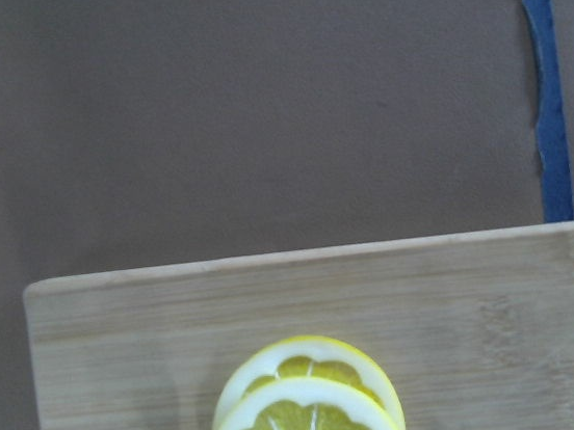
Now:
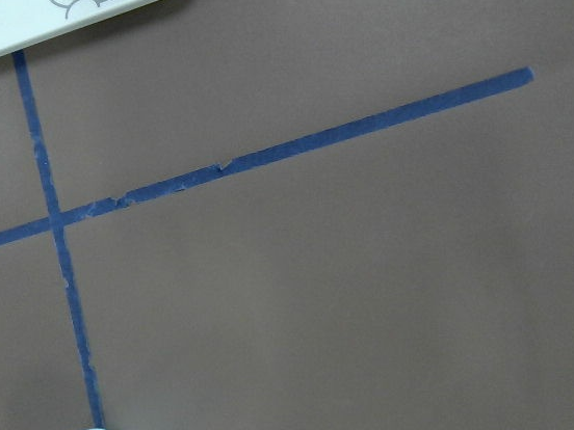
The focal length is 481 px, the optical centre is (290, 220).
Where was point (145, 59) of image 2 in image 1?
out of view
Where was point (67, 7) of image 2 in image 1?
out of view
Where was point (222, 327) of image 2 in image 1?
out of view
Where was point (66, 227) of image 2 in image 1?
out of view
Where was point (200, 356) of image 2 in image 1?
out of view
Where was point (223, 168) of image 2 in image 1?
out of view
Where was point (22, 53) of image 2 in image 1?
out of view
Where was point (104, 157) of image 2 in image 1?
out of view
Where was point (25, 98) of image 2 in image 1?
out of view
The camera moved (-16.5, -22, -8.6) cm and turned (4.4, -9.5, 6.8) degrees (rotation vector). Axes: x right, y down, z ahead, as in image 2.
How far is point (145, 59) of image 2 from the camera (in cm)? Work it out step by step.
Same point in image 1: out of view, so can't triangulate
Depth ~ 33.0 cm
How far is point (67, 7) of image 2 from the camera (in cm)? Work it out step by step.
Same point in image 1: out of view, so can't triangulate
Depth ~ 34.3 cm
